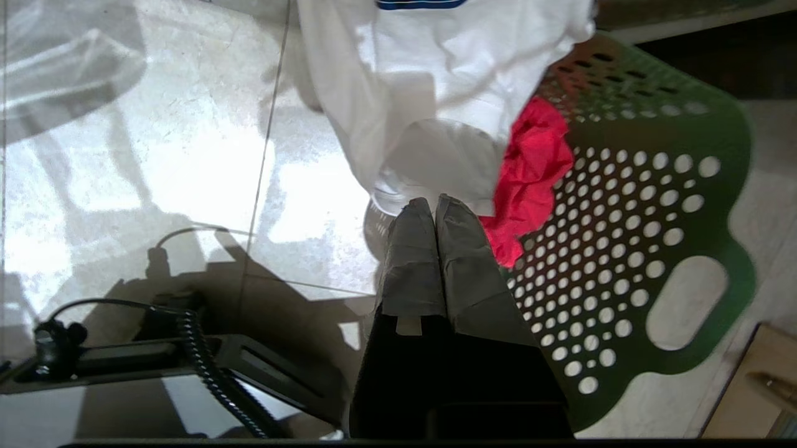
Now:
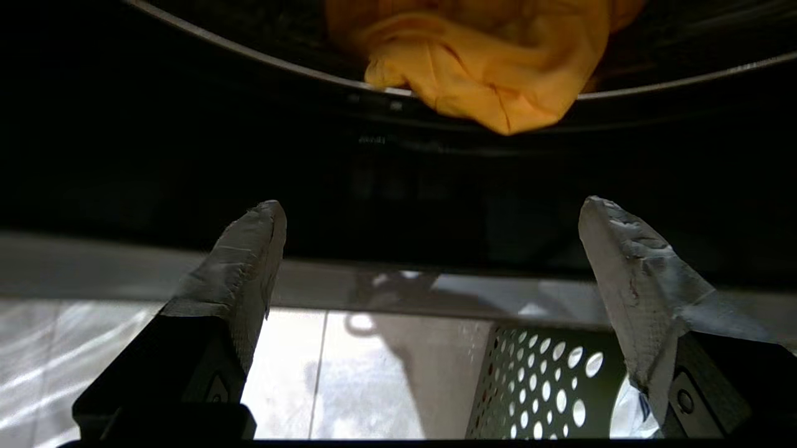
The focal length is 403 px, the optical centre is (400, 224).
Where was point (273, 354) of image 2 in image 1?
[230, 104]
